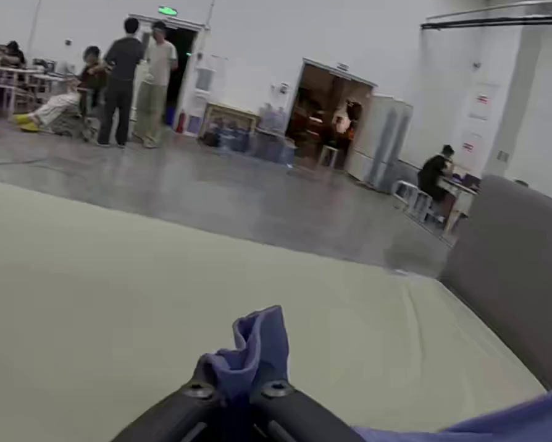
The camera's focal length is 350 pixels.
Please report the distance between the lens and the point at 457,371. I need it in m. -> 0.82
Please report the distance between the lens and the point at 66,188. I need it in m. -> 2.41
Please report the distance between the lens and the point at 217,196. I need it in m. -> 3.50
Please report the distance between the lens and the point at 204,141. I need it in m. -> 6.17
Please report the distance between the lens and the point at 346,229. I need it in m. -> 3.84
